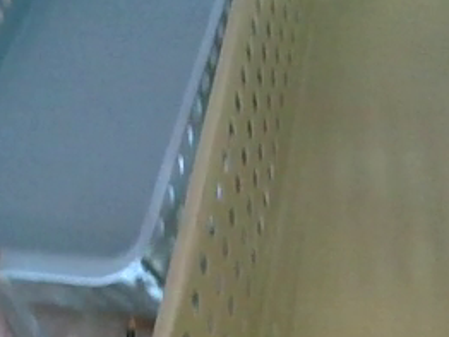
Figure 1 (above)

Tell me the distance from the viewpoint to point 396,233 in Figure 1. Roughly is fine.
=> It's about 307mm away.
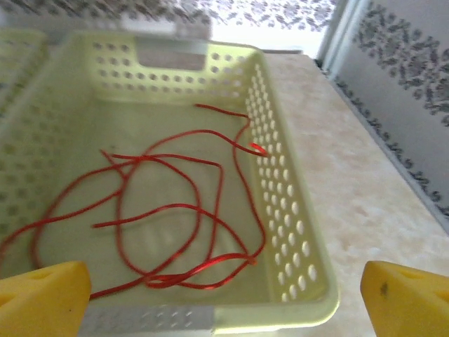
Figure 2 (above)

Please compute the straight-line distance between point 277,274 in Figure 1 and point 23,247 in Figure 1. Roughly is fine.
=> It comes to 148mm.
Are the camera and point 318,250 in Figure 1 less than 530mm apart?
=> Yes
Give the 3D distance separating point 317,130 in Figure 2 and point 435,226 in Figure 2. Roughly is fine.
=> Approximately 168mm.
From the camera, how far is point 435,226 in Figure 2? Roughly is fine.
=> Maybe 281mm.
